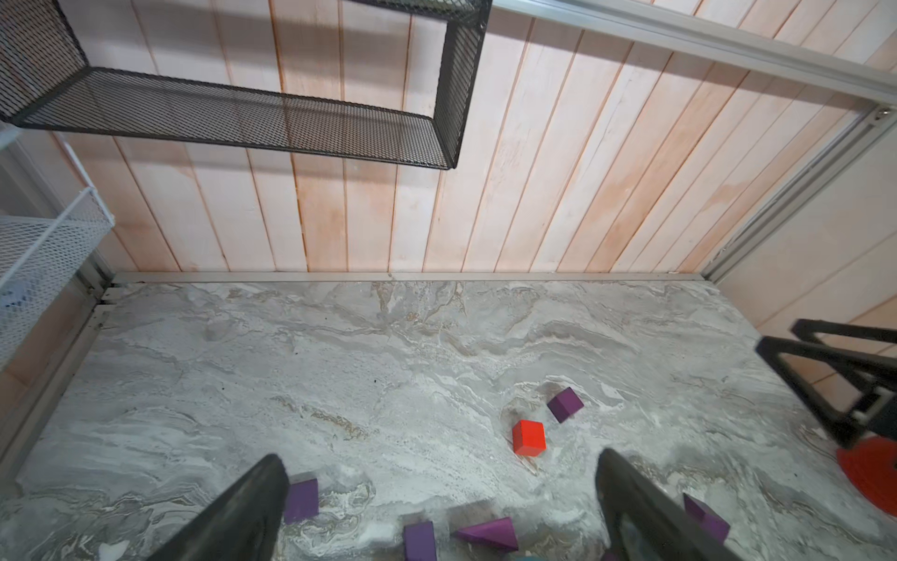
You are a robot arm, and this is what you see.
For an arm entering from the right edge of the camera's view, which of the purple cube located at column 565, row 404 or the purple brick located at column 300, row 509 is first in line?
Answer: the purple cube
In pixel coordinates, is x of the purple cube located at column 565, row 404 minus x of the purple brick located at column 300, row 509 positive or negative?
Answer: positive
